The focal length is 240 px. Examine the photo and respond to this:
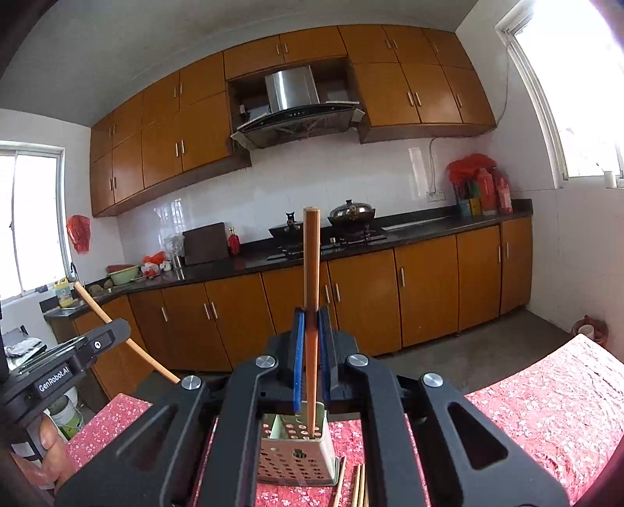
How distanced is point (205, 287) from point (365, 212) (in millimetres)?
1115

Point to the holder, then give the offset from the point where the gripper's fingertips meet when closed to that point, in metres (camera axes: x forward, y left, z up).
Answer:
(298,452), offset (0.073, 0.015, -0.188)

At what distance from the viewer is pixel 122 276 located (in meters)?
1.702

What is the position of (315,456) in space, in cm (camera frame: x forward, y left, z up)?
(20.1, -0.5, -23.0)

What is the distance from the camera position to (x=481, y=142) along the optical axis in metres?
1.606

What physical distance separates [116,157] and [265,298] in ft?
6.138

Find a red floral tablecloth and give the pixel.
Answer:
(545,406)

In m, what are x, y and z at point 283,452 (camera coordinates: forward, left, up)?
(0.204, 0.032, -0.229)

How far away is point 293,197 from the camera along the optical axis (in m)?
1.871

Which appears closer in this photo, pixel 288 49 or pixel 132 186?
pixel 288 49

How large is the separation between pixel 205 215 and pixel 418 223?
176.7cm

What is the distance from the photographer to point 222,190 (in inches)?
74.73

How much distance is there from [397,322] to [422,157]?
1348 millimetres

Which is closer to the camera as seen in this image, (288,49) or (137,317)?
(288,49)

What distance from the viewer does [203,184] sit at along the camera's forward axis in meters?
1.902

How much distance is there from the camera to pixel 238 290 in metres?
1.394

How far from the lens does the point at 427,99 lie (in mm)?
1335

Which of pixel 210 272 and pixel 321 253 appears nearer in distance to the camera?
pixel 321 253

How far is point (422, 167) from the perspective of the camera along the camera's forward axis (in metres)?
1.769
